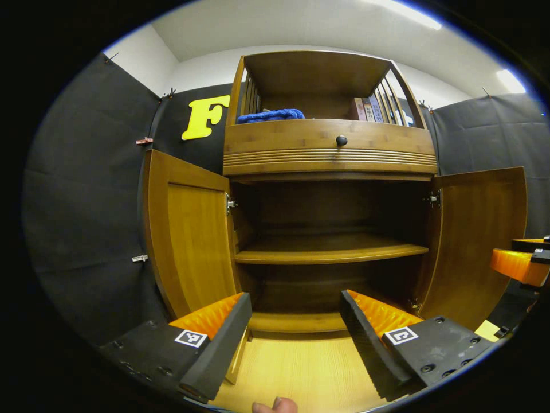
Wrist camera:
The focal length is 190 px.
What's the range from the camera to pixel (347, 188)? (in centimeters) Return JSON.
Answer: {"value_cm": 76.4}
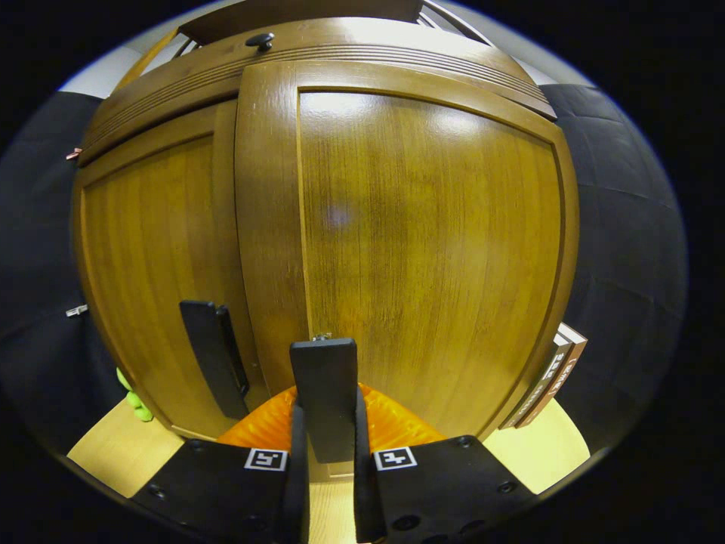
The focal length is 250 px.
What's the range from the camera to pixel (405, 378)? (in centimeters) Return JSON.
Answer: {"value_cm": 21.7}
